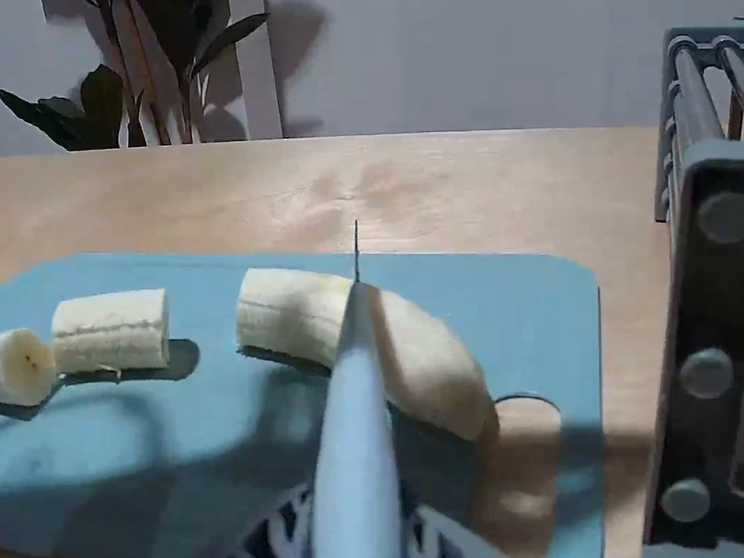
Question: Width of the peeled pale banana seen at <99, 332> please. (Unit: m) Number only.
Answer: 0.027

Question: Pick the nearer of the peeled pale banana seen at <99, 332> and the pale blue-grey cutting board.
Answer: pale blue-grey cutting board

